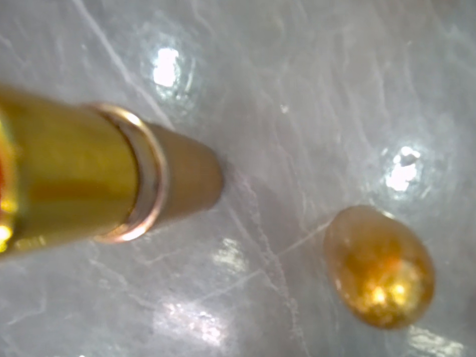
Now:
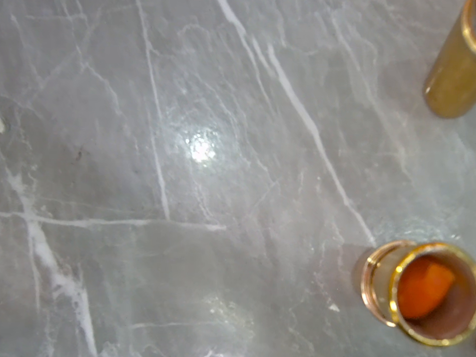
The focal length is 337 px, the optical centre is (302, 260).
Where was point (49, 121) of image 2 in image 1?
out of view
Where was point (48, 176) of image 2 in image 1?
out of view
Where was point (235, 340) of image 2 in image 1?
[30, 283]
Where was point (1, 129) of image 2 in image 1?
out of view
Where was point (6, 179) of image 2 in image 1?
out of view
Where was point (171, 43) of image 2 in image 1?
out of view
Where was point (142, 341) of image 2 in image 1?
out of view
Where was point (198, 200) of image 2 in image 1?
out of view
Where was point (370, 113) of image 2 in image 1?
out of view
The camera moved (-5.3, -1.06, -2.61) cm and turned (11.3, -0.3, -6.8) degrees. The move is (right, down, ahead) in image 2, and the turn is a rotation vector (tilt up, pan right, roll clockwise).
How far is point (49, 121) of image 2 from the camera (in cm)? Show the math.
Same point in image 1: out of view, so can't triangulate
Estimated depth ~ 12.2 cm
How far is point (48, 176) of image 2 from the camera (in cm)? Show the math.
Same point in image 1: out of view, so can't triangulate
Estimated depth ~ 12.2 cm
